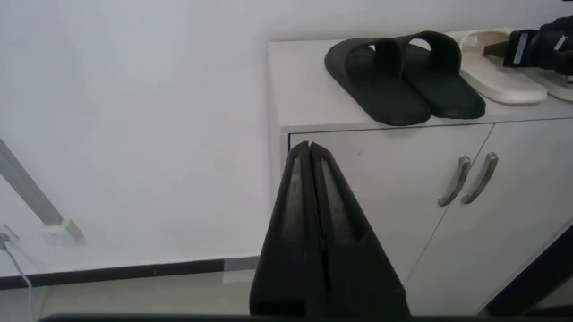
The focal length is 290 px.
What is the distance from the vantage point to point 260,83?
53.2 cm

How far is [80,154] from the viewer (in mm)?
585

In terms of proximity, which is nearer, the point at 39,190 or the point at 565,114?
the point at 565,114

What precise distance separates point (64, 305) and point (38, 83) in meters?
0.660

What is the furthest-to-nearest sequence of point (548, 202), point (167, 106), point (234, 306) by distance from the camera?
point (234, 306)
point (167, 106)
point (548, 202)

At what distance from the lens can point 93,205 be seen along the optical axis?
675 mm

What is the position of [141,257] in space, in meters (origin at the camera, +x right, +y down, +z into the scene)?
(-0.408, 0.263, 0.819)

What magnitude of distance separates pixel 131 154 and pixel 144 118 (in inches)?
3.76

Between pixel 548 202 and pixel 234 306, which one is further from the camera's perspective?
pixel 234 306

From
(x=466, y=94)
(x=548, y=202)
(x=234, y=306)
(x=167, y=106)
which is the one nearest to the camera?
(x=466, y=94)

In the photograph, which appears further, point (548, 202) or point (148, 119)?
point (148, 119)

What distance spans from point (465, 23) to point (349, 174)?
0.414m

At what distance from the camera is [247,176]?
0.668 meters

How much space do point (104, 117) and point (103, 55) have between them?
12.0 centimetres

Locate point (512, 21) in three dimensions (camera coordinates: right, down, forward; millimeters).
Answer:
(421, -266, 527)

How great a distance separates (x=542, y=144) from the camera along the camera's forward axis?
13.63 inches

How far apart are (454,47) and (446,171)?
0.149 metres

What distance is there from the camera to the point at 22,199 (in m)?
0.618

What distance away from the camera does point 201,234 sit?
0.788 metres

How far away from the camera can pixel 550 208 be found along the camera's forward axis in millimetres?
440

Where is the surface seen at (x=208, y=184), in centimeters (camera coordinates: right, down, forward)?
(-17.8, 4.6, 67.3)

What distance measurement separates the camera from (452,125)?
305 millimetres

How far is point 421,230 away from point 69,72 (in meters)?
0.627
